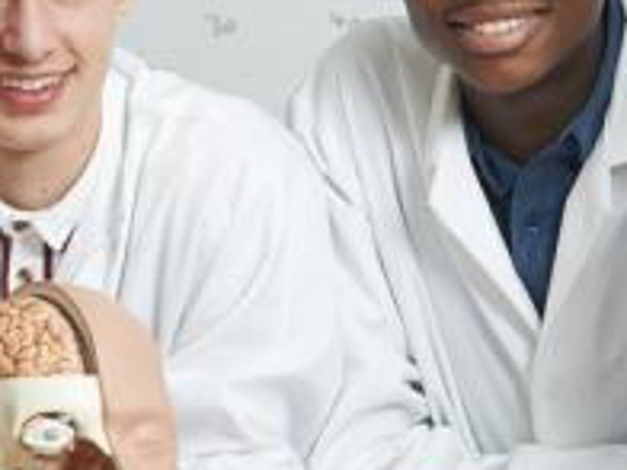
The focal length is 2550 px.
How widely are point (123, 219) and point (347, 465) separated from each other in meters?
0.29

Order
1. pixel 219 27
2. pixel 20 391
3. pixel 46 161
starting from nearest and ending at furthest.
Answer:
pixel 20 391, pixel 46 161, pixel 219 27

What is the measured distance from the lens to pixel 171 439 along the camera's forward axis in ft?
6.22

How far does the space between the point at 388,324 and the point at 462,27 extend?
28cm

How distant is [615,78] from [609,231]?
16cm

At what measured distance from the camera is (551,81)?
241 centimetres

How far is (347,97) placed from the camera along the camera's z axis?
8.13ft

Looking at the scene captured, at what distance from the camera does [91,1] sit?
2.12m

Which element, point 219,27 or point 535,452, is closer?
point 535,452

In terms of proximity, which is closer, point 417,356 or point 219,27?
point 417,356

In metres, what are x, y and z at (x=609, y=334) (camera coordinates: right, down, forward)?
(0.27, 0.09, 2.32)

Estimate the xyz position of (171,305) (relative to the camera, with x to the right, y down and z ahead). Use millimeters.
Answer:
(-123, 61, 2213)

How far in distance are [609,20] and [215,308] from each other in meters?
0.54

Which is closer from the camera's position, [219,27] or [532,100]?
[532,100]

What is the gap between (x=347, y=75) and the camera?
2.50m

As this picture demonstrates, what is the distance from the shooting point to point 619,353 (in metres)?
2.32

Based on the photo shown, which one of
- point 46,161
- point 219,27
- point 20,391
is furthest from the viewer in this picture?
point 219,27

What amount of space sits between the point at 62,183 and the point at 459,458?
0.44 metres

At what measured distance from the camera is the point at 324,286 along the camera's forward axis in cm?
225

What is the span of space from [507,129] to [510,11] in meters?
0.17

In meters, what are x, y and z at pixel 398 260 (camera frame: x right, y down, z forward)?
(0.08, 0.02, 2.40)

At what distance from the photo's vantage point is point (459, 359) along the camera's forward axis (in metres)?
2.39

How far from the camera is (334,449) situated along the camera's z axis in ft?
7.33
